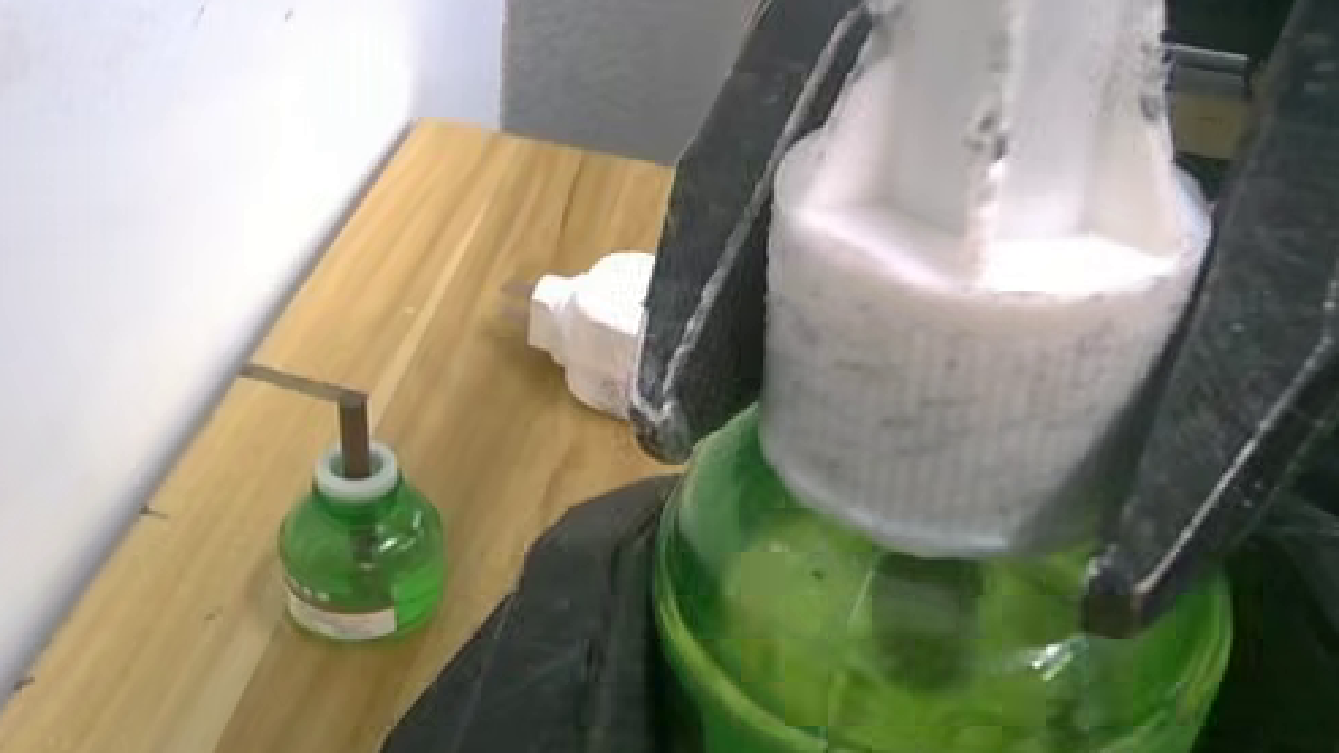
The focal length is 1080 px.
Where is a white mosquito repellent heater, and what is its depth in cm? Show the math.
Position in the image: (604, 322)
Endpoints: (574, 397), (593, 265)
Apparent size = √((593 − 574)² + (397 − 265)²) = 133 px
Physical size ≈ 5.1 cm
Depth = focal length × physical size / apparent size = 1080 × 5.1 / 133 = 41.4 cm
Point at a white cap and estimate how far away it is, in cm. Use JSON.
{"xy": [1006, 42], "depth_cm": 5.3}
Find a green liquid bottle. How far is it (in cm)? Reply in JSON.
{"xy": [938, 721], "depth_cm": 6.3}
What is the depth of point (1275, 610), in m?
0.07
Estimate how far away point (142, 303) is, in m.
0.33
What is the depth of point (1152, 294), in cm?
5.7
